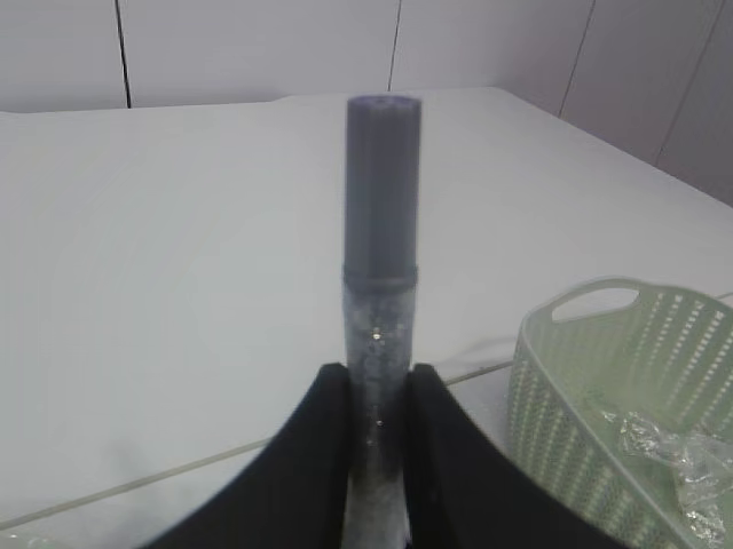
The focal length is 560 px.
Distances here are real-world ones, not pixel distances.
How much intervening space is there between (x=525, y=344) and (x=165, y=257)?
31.5 centimetres

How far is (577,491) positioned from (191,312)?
0.285 metres

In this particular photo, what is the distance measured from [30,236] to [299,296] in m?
0.236

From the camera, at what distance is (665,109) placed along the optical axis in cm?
127.6

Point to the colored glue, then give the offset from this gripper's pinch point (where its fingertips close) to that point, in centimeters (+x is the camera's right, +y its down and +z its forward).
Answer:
(380,276), offset (0.0, -2.8, -2.2)

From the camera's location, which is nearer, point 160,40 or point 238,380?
point 238,380

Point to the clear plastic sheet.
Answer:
(676, 459)

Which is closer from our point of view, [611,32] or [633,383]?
[633,383]

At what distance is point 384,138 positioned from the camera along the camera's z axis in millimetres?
90

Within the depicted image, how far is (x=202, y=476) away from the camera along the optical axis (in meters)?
0.310

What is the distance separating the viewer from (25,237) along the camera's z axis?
477mm

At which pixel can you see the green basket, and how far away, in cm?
[573,379], 36.3 cm

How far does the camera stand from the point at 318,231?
539mm

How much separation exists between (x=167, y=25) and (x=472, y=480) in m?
0.777

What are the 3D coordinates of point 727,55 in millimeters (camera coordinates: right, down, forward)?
(757, -420, 1190)

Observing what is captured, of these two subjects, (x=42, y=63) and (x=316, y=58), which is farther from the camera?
(x=316, y=58)

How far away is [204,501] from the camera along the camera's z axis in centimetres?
29.9

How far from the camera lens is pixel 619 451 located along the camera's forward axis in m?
0.326

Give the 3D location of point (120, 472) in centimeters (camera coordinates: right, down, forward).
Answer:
(-13.3, 11.8, 30.7)

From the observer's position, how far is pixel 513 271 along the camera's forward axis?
1.706 feet
